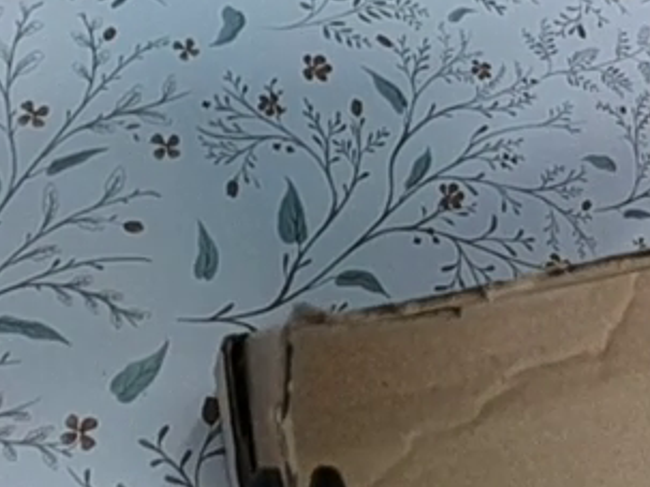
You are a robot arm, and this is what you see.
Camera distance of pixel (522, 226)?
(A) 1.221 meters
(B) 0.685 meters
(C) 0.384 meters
C
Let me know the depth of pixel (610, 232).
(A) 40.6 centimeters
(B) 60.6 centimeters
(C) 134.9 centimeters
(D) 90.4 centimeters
A
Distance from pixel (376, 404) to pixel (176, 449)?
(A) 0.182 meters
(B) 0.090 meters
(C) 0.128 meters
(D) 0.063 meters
A
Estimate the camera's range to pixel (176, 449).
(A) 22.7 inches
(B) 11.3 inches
B
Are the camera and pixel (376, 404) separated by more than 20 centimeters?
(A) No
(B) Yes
A
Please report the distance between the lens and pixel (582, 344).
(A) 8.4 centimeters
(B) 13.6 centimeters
B
